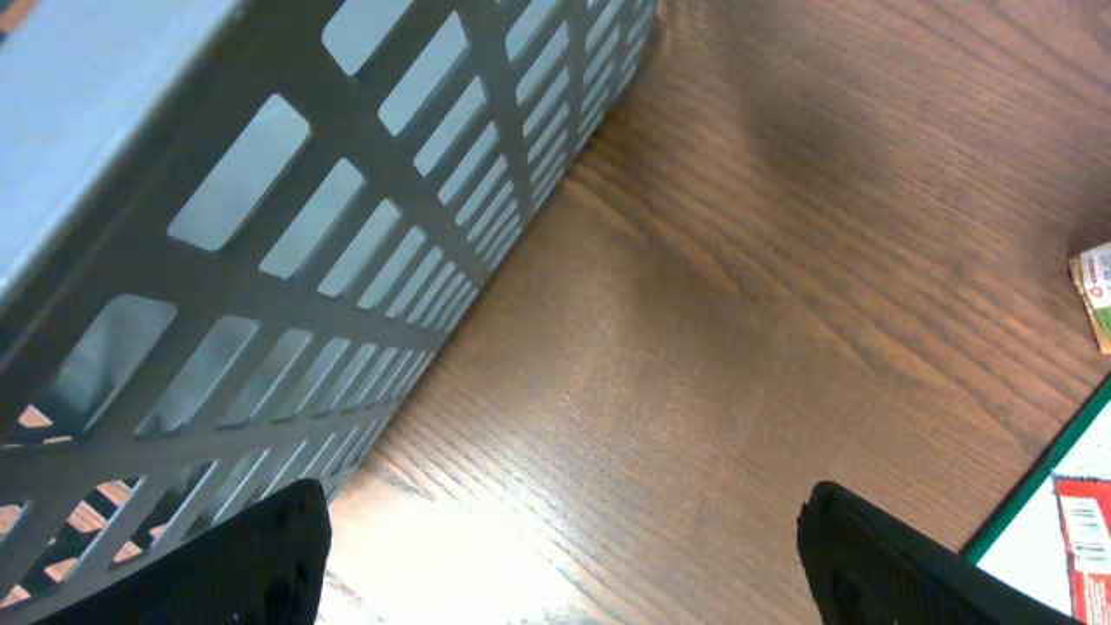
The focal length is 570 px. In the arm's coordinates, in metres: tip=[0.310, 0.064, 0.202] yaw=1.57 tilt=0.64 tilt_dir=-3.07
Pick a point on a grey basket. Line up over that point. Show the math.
Grey basket: pixel (183, 193)
Going straight down, the gripper lands at: (577, 450)
Offset right in the picture ≈ -0.059 m
Offset up in the picture ≈ 0.050 m
Picture right, in the arm's axes = (cos(yaw), sin(yaw)) = (cos(1.57), sin(1.57)) = (0.001, 1.000)
Picture up, in the arm's axes = (-sin(yaw), cos(yaw)) = (-1.000, 0.001)
Move = offset right × picture right + offset up × picture up = -0.059 × (0.001, 1.000) + 0.050 × (-1.000, 0.001) = (-0.050, -0.059) m
Target = tip + move = (0.310, 0.064) + (-0.050, -0.059) = (0.260, 0.005) m
Length of the move = √((-0.050)² + (-0.059)²) = 0.077 m
Lined up before moving (within 0.02 m)? 0.077 ≥ 0.02, so no
